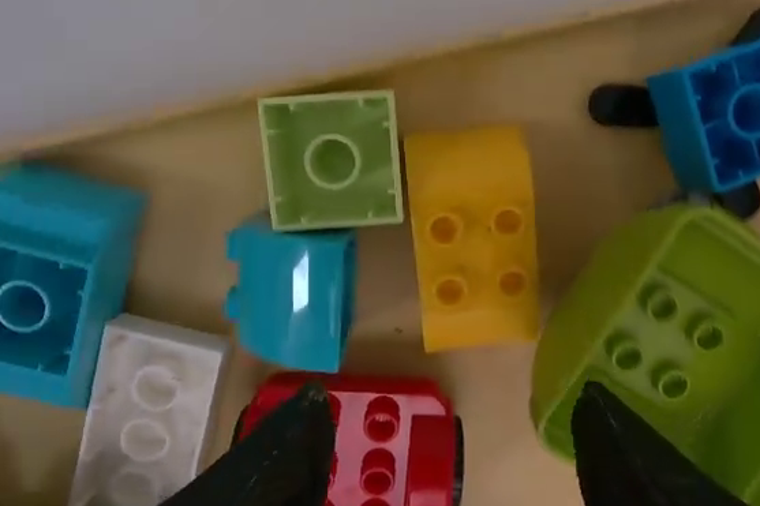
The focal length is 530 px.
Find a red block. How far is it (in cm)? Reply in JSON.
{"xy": [396, 472], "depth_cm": 14.6}
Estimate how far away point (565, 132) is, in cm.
15.6
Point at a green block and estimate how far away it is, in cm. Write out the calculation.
Position in the image: (332, 156)
Opposite edges: (266, 166), (398, 155)
Size in pixels = √((398 - 266)² + (166 - 155)²) = 132 px
Physical size ≈ 3.2 cm
Distance from the camera = focal length · physical size / size in pixels = 530 · 3.2 / 132 = 12.8 cm
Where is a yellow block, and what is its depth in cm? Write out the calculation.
Position in the image: (468, 176)
Opposite edges: (464, 132), (485, 344)
Size in pixels = √((485 - 464)² + (344 - 132)²) = 213 px
Physical size ≈ 5.8 cm
Distance from the camera = focal length · physical size / size in pixels = 530 · 5.8 / 213 = 14.4 cm
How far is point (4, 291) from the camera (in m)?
0.13
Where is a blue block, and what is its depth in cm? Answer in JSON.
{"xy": [741, 112], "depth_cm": 13.7}
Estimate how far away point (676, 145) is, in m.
0.14
